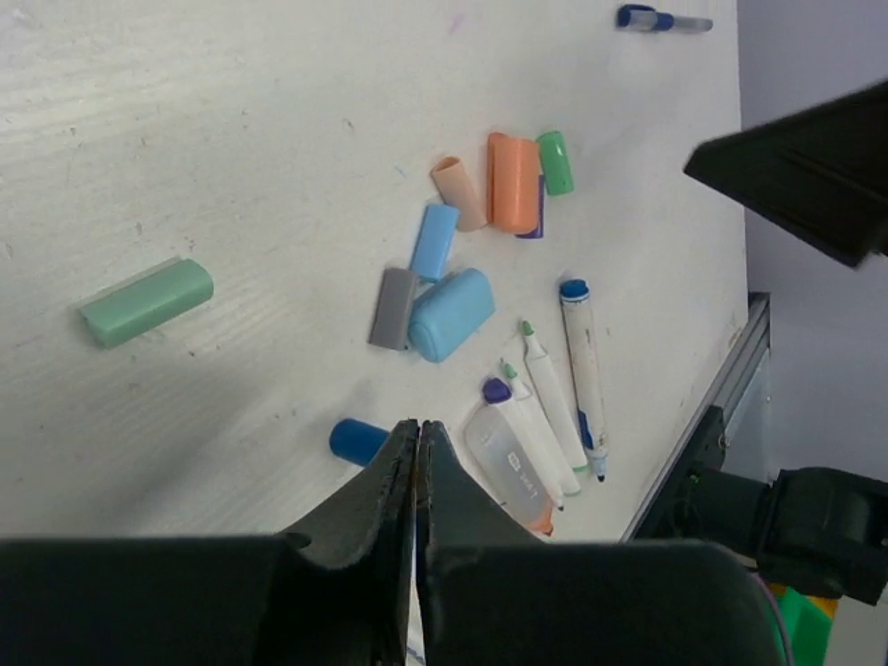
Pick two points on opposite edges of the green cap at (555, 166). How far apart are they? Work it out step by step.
True span ≈ 3.1 cm
Edge pixels: (548, 132), (561, 193)
Apparent span = √((561 − 548)² + (193 − 132)²) = 62 px
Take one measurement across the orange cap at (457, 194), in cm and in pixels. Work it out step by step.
True span ≈ 3.1 cm
Edge pixels: (442, 160), (474, 229)
Apparent span = √((474 − 442)² + (229 − 160)²) = 76 px
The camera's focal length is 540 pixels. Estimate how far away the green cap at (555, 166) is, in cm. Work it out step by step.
Depth = focal length × true span / apparent span = 540 × 3.1 / 62 = 27.0 cm
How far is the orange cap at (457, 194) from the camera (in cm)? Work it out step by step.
Depth = focal length × true span / apparent span = 540 × 3.1 / 76 = 22.0 cm
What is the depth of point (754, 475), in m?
0.68
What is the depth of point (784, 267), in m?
0.60
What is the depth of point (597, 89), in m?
0.31
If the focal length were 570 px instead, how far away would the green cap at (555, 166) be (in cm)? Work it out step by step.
Depth = focal length × true span / apparent span = 570 × 3.1 / 62 = 28.5 cm
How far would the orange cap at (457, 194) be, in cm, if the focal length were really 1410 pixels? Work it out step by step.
Depth = focal length × true span / apparent span = 1410 × 3.1 / 76 = 57.5 cm
